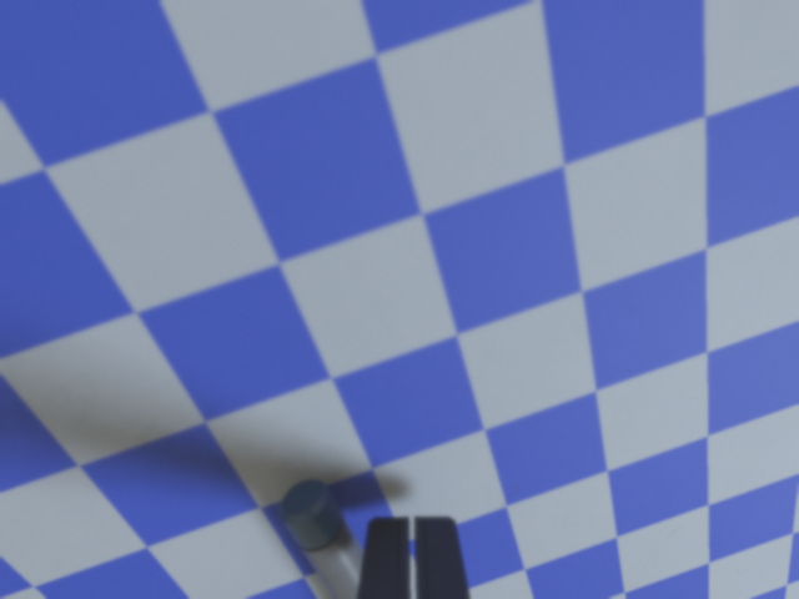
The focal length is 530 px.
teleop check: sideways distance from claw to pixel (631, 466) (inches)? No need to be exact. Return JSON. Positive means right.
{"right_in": 2}
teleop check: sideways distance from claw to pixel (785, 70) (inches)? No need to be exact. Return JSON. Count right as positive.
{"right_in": 2}
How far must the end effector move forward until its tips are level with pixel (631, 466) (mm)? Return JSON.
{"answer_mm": 13}
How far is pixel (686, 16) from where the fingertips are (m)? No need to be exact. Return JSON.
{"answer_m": 0.10}
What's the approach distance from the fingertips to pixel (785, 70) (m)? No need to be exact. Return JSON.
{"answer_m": 0.01}
